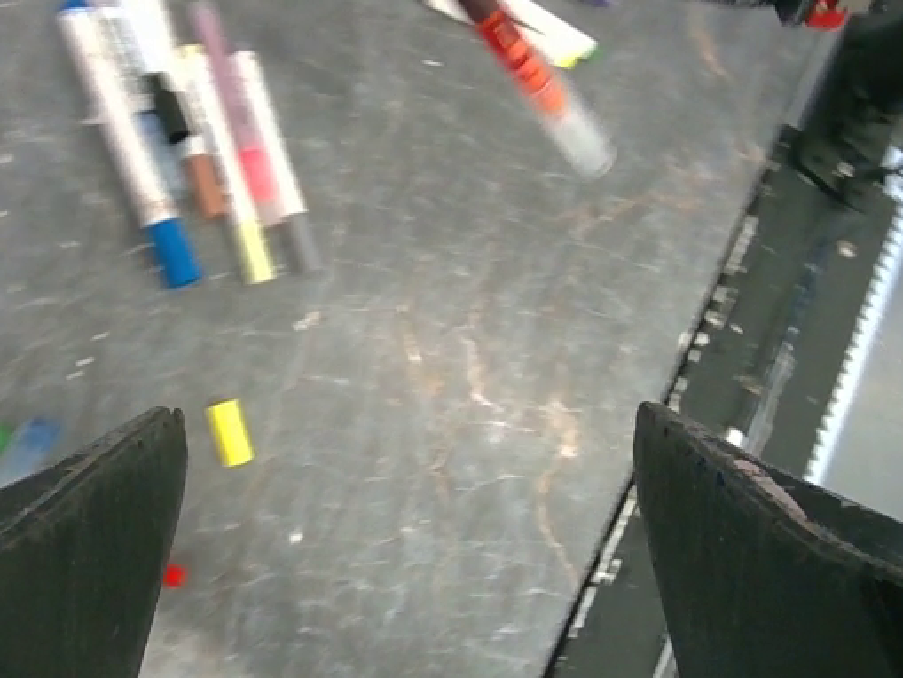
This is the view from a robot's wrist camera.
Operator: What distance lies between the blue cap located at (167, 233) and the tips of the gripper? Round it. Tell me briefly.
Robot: About 25 centimetres.
